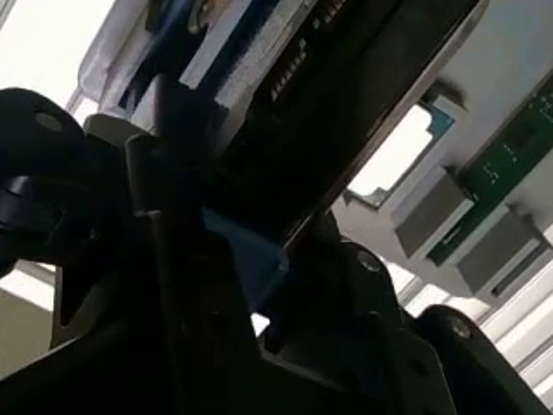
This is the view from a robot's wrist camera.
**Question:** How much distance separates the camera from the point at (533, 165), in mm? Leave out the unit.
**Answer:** 261

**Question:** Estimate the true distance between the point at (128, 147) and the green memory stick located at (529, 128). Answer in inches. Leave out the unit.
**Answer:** 7.8

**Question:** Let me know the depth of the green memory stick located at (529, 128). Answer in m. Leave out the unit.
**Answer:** 0.270

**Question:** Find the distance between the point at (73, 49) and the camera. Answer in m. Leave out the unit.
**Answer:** 0.250

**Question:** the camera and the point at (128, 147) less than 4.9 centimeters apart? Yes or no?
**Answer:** No.

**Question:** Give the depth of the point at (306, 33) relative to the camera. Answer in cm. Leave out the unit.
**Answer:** 10.1

